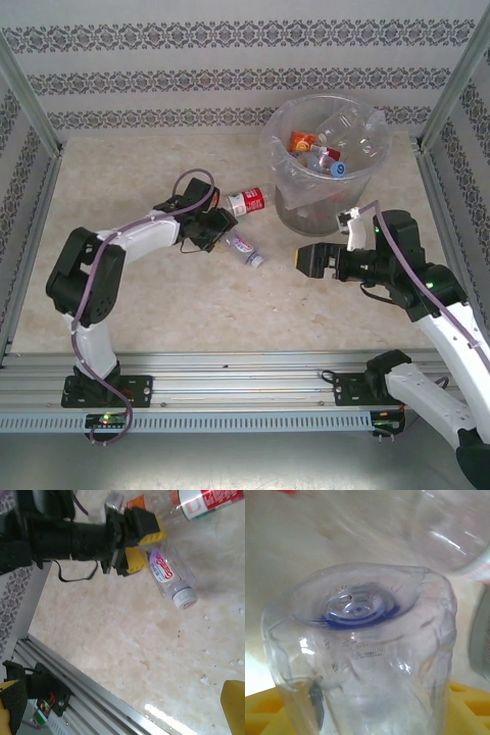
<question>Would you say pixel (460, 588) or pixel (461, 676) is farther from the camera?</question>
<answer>Pixel (461, 676), it's more distant.</answer>
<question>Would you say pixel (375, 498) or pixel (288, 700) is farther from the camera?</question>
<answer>Pixel (375, 498), it's more distant.</answer>
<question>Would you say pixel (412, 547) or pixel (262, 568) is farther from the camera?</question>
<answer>Pixel (412, 547), it's more distant.</answer>
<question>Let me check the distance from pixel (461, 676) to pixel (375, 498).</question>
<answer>My estimate is 23.7 centimeters.</answer>
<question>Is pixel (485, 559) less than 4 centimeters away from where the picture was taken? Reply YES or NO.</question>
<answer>NO.</answer>
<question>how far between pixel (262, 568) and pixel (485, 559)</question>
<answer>Roughly 10.7 centimeters in a straight line.</answer>
